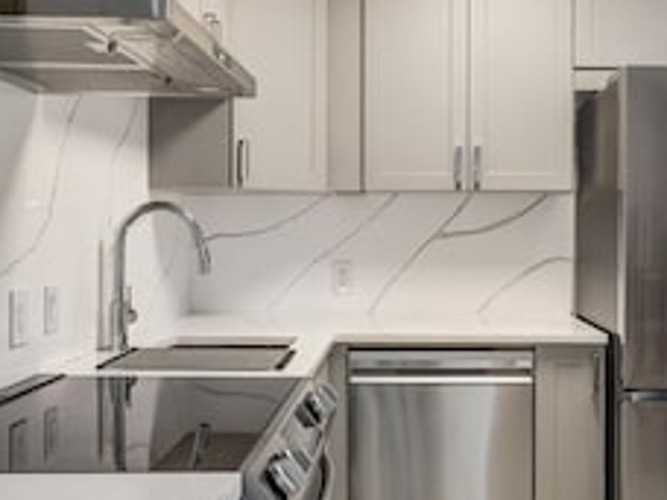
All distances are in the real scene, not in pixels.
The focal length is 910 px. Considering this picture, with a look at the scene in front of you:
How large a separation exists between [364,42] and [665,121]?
3.85ft

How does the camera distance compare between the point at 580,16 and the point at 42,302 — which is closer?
the point at 42,302

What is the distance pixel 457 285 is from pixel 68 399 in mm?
2044

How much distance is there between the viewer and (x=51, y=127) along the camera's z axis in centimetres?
235

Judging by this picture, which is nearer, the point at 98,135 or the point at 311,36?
the point at 98,135

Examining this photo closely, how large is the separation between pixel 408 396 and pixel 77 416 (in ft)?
4.83

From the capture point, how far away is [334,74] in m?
3.42

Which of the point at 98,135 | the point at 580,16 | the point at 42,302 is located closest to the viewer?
the point at 42,302

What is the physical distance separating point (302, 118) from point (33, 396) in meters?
1.64

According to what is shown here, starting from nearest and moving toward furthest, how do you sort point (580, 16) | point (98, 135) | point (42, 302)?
point (42, 302), point (98, 135), point (580, 16)

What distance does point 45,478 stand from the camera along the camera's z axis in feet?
4.43

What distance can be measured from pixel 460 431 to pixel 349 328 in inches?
21.8

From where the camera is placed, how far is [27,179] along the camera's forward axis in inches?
87.0

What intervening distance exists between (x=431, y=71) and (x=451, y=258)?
30.9 inches

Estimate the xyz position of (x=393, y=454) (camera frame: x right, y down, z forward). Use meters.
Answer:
(0.21, 0.67, 3.06)

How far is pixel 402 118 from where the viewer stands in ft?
11.1

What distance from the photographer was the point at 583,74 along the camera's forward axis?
3332 mm

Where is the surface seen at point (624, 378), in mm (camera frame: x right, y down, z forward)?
(935, 409, 2850)

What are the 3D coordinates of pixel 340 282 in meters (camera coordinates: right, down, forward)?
(0.04, 0.13, 3.73)

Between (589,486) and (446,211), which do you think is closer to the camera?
(589,486)

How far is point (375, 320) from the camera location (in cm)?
362

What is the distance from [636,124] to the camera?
2.80 metres

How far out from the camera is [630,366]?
2833 millimetres
